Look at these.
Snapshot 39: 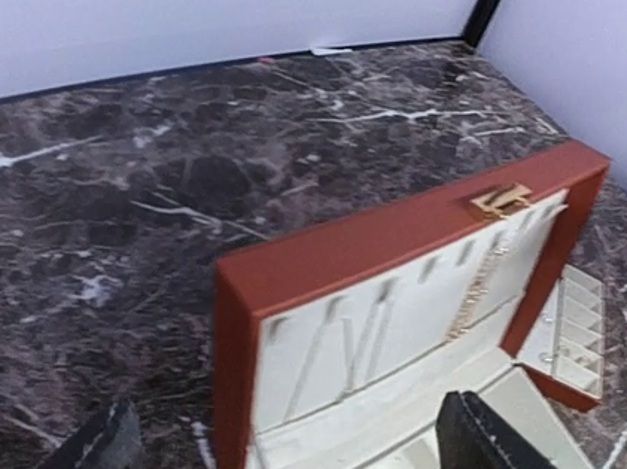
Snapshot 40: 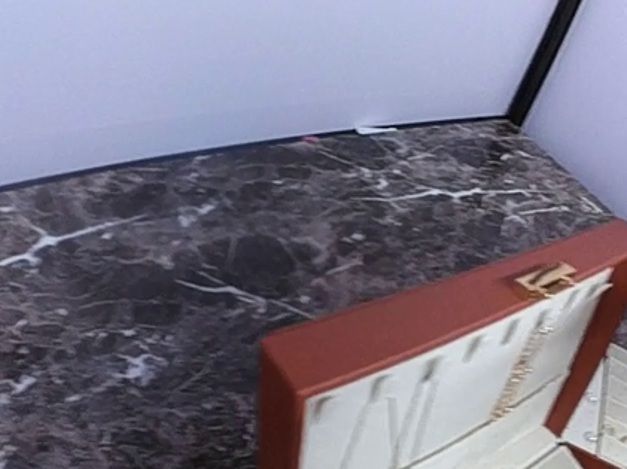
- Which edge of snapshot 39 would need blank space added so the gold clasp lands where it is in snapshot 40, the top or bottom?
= top
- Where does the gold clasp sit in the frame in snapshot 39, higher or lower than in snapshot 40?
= higher
